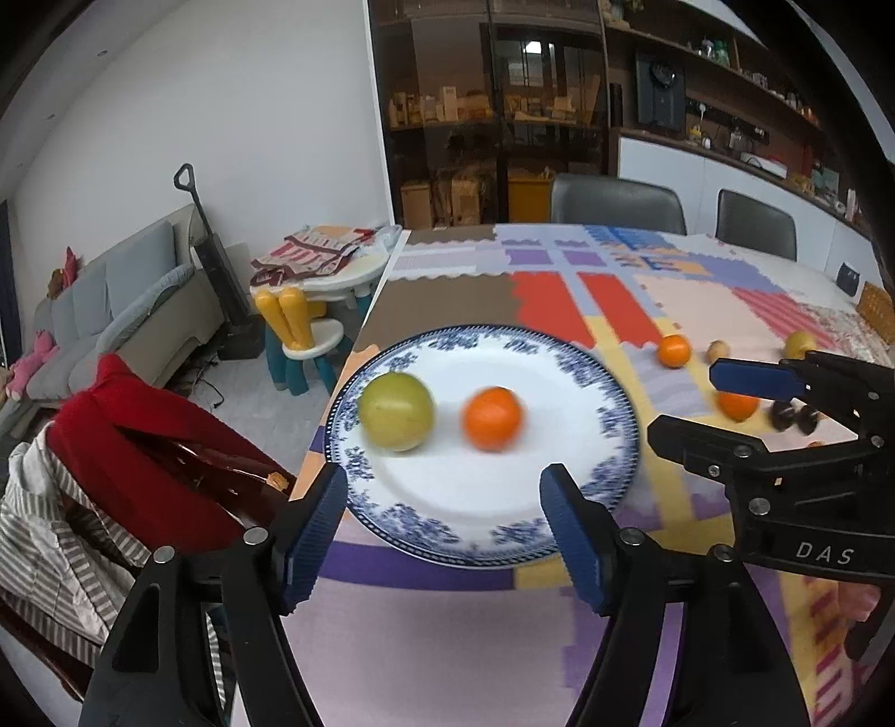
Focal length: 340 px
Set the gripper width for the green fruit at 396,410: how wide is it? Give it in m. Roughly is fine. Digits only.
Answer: 0.04
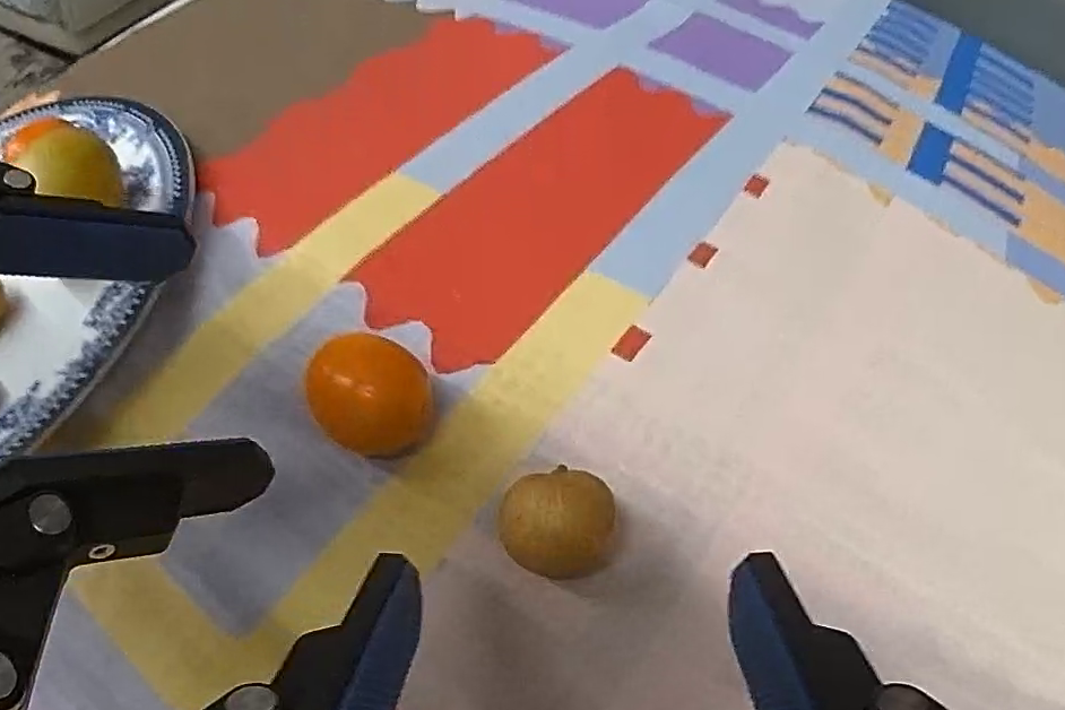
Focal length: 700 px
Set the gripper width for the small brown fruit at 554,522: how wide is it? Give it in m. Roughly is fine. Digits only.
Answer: 0.03
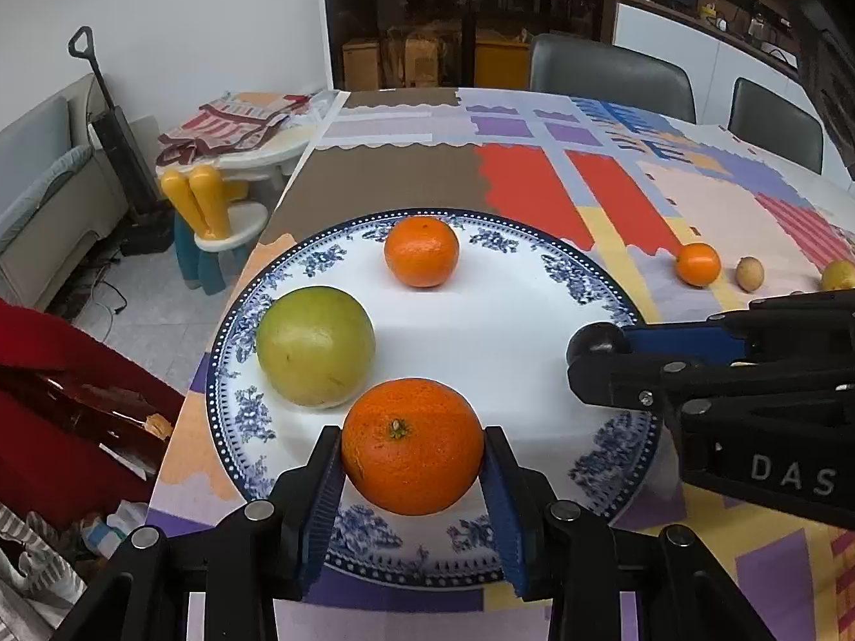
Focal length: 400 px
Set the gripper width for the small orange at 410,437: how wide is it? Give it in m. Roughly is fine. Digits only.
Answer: 0.04
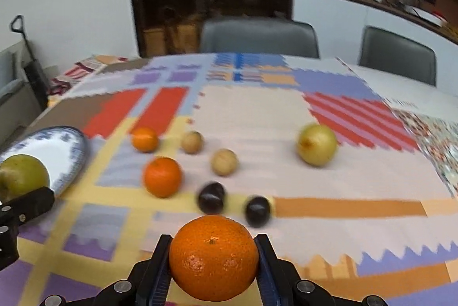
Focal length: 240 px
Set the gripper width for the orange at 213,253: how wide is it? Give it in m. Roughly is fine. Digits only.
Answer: 0.04
